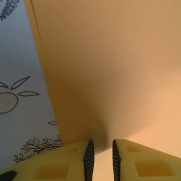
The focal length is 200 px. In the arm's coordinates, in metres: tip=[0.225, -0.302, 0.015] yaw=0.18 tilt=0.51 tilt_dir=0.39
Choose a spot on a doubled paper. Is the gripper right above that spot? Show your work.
Doubled paper: at (138, 48)
Spot straight below the gripper: (100, 145)
Offset right in the picture ≈ 0.018 m
Offset up in the picture ≈ 0.045 m
Picture right, in the arm's axes = (cos(yaw), sin(yaw)) = (cos(0.18), sin(0.18)) = (0.984, 0.179)
Picture up, in the arm's axes = (-sin(yaw), cos(yaw)) = (-0.179, 0.984)
Move = offset right × picture right + offset up × picture up = 0.018 × (0.984, 0.179) + 0.045 × (-0.179, 0.984) = (0.010, 0.048) m
Goal = tip + move = (0.225, -0.302) + (0.010, 0.048) = (0.235, -0.254) m
Length of the move = √(0.010² + 0.048²) = 0.049 m
Lined up (within 0.02 m)? 0.049 ≥ 0.02, so no
